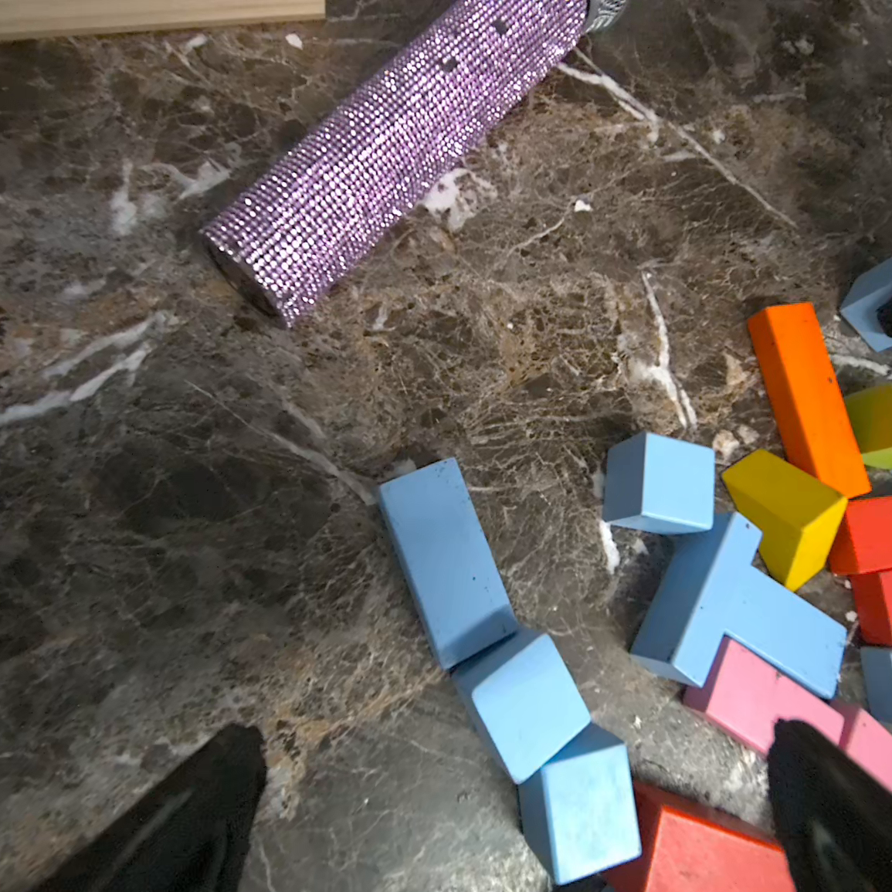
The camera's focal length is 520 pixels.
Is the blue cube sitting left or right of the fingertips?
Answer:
right
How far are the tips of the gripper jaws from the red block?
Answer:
11.4 centimetres
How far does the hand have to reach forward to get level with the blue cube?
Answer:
3.1 centimetres
